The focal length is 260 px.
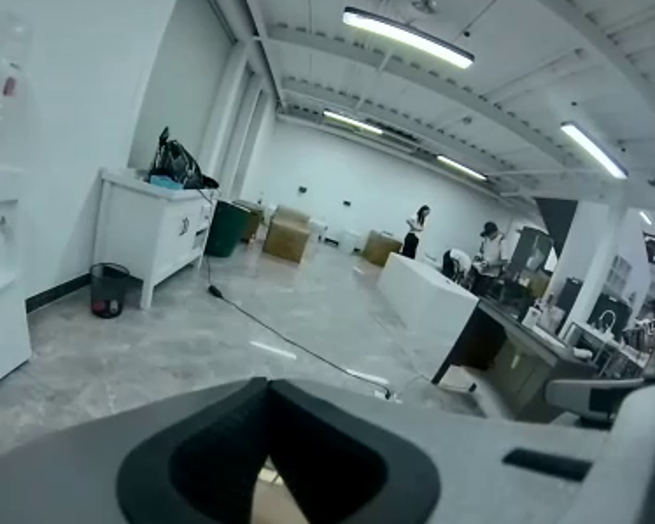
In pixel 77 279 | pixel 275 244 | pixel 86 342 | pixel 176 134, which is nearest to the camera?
pixel 86 342

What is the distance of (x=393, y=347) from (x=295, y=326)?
93.3cm

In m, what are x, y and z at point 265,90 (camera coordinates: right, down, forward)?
(-0.969, -3.003, 4.013)

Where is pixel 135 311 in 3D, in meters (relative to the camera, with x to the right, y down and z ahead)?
(-1.177, 0.324, 1.363)

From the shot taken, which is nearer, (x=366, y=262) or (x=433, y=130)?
(x=433, y=130)

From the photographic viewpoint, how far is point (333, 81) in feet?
12.893

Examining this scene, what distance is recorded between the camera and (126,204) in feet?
4.026

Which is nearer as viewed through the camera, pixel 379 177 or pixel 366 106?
pixel 366 106

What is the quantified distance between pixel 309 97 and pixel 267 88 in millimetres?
777

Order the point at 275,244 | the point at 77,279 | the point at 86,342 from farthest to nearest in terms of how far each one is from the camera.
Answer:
1. the point at 275,244
2. the point at 77,279
3. the point at 86,342

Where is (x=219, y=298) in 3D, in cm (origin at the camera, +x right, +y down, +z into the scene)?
(-84.5, 30.1, 197.3)

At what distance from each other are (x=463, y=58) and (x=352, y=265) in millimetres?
3683

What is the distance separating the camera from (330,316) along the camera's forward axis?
8.169 feet

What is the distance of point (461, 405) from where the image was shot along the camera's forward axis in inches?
71.80

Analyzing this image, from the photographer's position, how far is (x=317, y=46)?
266.5 centimetres

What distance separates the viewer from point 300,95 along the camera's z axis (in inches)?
168.25

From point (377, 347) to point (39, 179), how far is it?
2.546m

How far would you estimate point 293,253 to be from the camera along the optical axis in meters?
3.728

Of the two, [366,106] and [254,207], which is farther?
[366,106]

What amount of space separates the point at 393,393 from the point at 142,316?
1.669 metres

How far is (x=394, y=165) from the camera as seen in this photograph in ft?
16.943

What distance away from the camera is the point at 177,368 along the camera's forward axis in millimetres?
1132

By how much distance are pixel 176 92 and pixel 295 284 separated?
7.490ft
